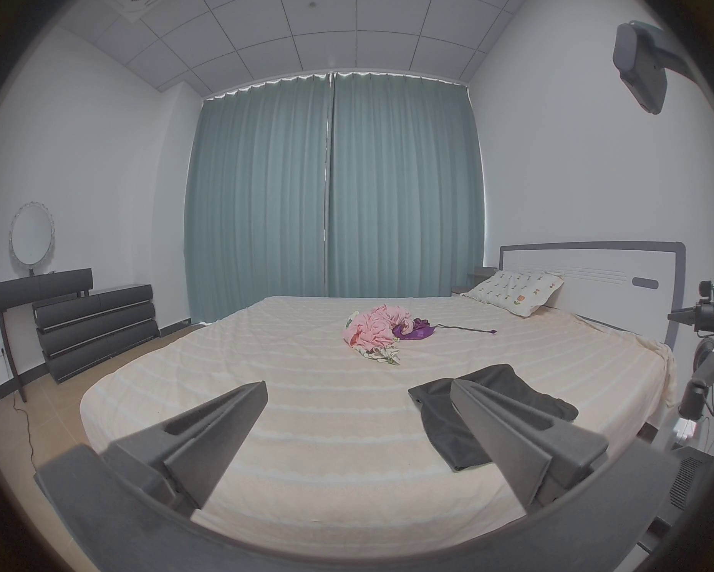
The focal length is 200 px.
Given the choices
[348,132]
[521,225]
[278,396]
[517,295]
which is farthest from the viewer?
[348,132]

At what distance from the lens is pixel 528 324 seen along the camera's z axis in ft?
2.656

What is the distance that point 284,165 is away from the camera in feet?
5.687

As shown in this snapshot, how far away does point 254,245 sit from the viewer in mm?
1829

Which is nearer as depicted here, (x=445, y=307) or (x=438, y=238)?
(x=445, y=307)

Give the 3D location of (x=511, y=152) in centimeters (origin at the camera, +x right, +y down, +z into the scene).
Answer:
(133.3, -115.7, 125.5)

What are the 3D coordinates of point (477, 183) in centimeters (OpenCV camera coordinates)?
(126.4, -107.0, 175.3)

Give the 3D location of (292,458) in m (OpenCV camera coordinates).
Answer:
(-0.100, 0.266, 0.239)

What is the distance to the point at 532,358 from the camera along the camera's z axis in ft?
1.630

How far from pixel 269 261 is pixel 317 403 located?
172.9 centimetres

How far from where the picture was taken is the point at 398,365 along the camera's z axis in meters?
0.548

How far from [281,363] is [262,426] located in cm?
24.6

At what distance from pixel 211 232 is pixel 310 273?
121.1 centimetres

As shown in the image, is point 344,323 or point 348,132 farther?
point 348,132

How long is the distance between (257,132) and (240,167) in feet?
1.418

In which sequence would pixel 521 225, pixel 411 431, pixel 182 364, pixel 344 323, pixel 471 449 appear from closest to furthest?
pixel 471 449
pixel 411 431
pixel 182 364
pixel 344 323
pixel 521 225

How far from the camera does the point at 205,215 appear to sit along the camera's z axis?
177.9 centimetres

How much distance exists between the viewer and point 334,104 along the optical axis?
1.647 meters

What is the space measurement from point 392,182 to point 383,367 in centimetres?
175.9

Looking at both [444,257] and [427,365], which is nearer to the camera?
[427,365]

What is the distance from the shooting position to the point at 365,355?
593 millimetres

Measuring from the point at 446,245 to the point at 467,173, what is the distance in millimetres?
830

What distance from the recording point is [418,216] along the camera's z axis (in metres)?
1.816
